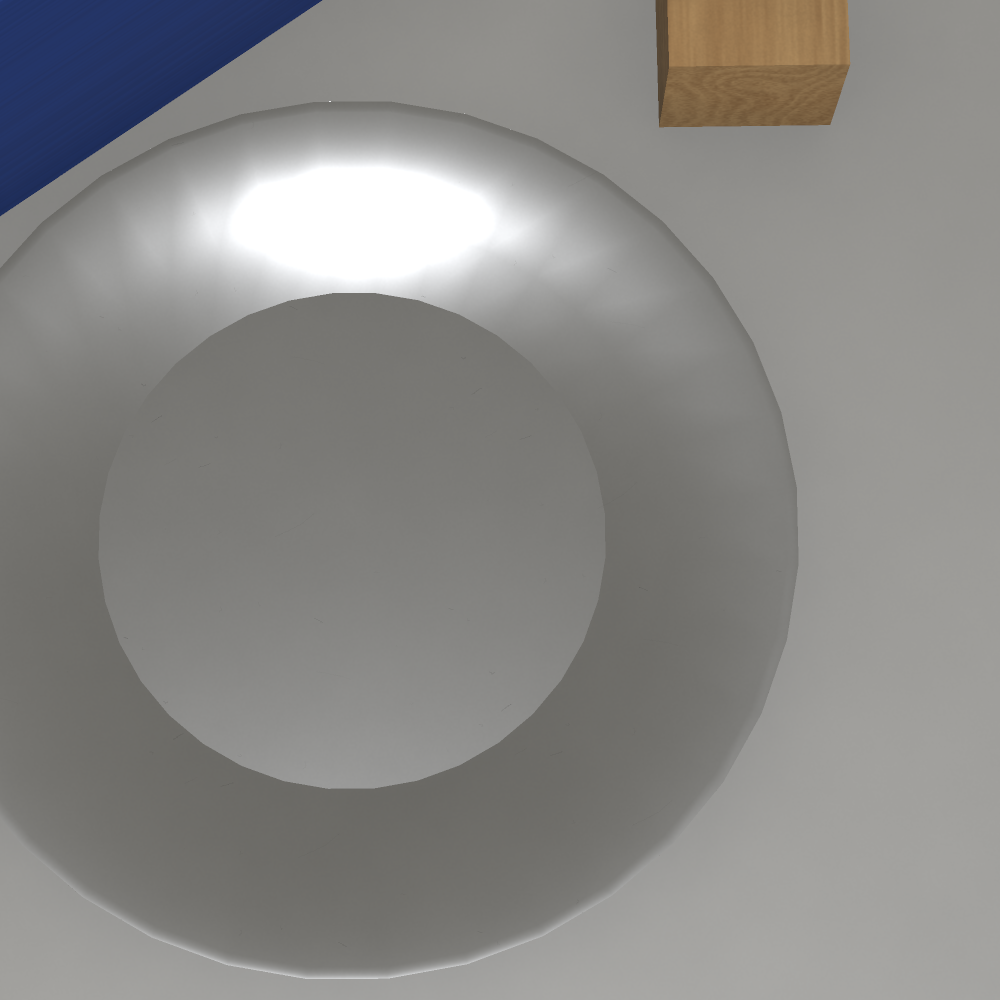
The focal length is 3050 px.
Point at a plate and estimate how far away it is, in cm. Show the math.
Location: (374, 540)
Endpoints: (399, 103), (399, 976)
Apparent span = 976 − 103 = 873 px
Physical span ≈ 22.8 cm
Distance = focal length × physical span / apparent span = 3050 × 22.8 / 873 = 79.7 cm
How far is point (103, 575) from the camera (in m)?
0.79
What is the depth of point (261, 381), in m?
0.80
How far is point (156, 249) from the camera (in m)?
0.80
